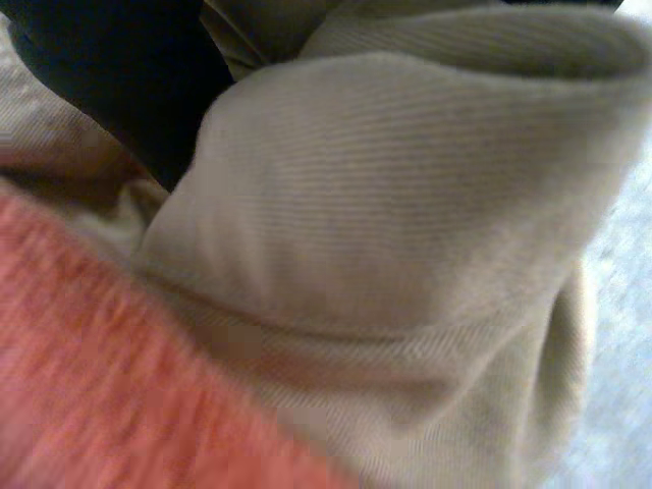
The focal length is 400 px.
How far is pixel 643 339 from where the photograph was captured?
1.405 ft

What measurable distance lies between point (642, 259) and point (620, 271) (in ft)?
0.09

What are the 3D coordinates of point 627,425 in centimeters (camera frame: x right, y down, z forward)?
(31.5, 19.1, 41.2)

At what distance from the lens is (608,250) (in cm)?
45.7

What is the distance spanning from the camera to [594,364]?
431mm

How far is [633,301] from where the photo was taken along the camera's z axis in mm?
439

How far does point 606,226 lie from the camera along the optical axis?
1.523 ft

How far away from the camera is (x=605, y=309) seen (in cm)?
44.3

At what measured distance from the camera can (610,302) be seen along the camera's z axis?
443 millimetres

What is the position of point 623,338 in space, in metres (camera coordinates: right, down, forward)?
(0.328, 0.106, 0.432)

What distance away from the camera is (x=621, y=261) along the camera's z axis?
0.45m

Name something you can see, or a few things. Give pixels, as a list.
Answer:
- orange cloth (93, 357)
